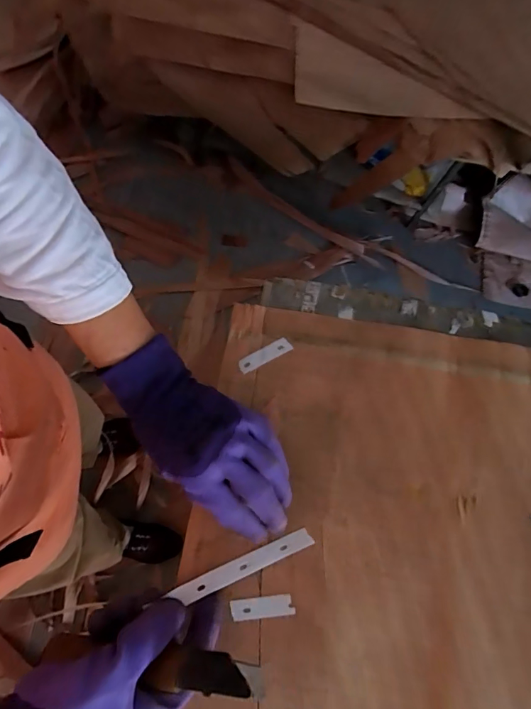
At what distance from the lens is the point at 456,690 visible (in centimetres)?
29.1

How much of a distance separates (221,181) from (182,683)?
1.42 m

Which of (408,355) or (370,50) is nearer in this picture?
(408,355)

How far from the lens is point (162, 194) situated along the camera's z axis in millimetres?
1457

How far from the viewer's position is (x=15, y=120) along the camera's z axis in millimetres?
252

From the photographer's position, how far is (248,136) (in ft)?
3.75

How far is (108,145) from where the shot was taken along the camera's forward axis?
130.6 centimetres

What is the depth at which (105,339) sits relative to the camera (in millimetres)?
293

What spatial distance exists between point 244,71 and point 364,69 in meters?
0.27

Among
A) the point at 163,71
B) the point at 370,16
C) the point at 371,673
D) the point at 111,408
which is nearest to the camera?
the point at 371,673

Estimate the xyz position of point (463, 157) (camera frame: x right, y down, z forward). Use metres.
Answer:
(0.527, -0.525, 1.116)

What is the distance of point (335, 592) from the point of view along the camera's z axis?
1.009 ft

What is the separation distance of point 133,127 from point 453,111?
0.88 meters

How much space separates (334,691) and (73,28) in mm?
1293

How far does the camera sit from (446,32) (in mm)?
903

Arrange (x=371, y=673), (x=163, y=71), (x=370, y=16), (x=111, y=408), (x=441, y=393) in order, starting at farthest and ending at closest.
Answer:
(x=111, y=408) → (x=163, y=71) → (x=370, y=16) → (x=441, y=393) → (x=371, y=673)

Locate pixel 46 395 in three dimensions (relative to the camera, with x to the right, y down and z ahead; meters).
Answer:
(-0.236, 0.044, 0.451)

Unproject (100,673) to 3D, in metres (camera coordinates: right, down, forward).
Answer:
(-0.094, 0.181, 0.238)

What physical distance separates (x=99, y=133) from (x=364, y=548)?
1382mm

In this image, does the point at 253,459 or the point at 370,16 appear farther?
the point at 370,16

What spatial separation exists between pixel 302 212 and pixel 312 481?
4.262ft

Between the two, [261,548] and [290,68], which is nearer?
[261,548]

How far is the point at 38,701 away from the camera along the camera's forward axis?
0.750ft
